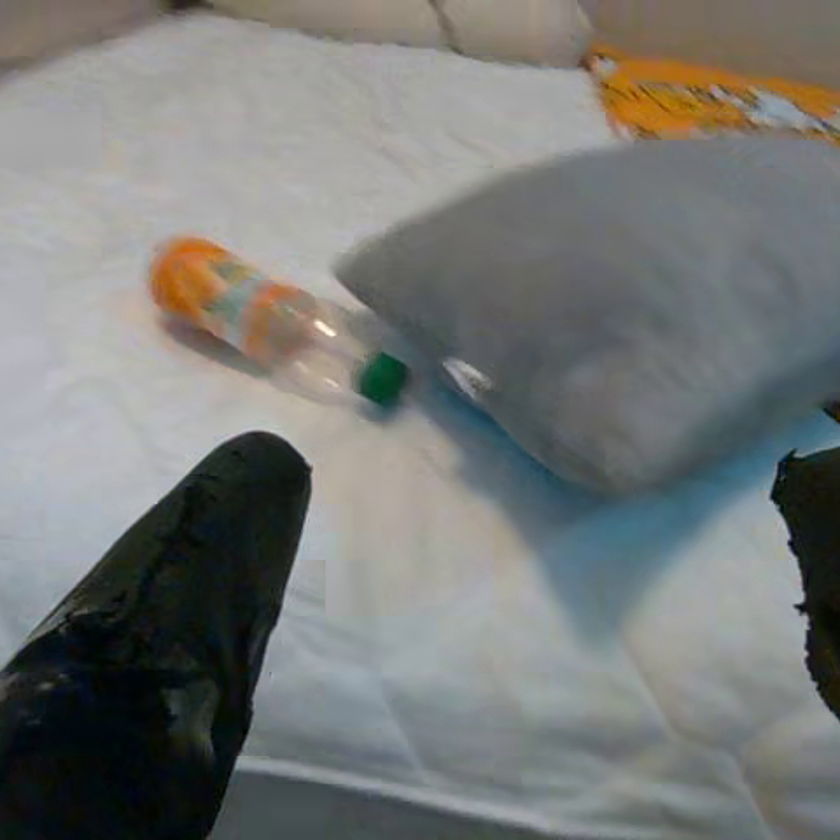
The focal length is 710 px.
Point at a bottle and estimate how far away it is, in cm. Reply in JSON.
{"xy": [296, 333], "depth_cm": 43.0}
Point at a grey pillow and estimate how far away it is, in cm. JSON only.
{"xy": [646, 305], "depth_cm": 30.8}
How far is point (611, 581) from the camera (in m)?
0.362
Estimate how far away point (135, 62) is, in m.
0.886
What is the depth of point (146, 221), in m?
0.572
